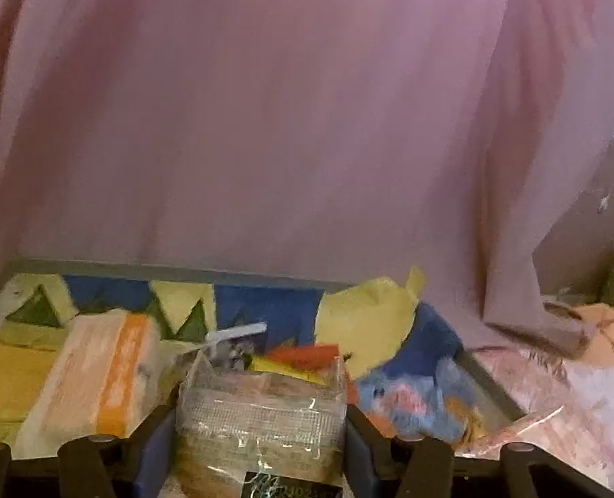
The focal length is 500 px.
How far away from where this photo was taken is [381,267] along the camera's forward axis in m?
0.552

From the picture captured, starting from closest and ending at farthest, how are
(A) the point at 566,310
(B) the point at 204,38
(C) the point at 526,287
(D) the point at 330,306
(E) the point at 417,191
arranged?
(B) the point at 204,38
(D) the point at 330,306
(E) the point at 417,191
(C) the point at 526,287
(A) the point at 566,310

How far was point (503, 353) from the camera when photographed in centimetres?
46.1

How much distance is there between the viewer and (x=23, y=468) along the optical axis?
82 millimetres

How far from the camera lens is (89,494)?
7.1 cm

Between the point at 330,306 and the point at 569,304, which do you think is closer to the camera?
the point at 330,306

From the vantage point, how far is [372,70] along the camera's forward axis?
1.445 ft

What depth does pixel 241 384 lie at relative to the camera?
0.141m

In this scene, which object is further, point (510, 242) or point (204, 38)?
point (510, 242)

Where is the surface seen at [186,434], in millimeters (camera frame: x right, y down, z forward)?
(-33, 51, 128)

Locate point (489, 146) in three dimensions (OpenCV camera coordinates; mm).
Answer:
(240, -137, 626)

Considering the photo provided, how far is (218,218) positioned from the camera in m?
0.435

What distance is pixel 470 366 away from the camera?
14.07 inches

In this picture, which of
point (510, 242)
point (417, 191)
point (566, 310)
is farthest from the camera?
point (566, 310)

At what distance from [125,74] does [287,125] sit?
0.146 m

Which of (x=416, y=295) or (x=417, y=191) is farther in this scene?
(x=417, y=191)

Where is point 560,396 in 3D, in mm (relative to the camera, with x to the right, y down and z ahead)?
(232, 126, 400)

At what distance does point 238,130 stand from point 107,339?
232mm

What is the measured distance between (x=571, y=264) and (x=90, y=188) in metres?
0.788

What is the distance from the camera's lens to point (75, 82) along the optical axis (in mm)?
373

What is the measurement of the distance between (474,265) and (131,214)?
0.445 m

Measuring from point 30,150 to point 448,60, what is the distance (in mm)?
403

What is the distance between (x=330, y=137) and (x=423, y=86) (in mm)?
119
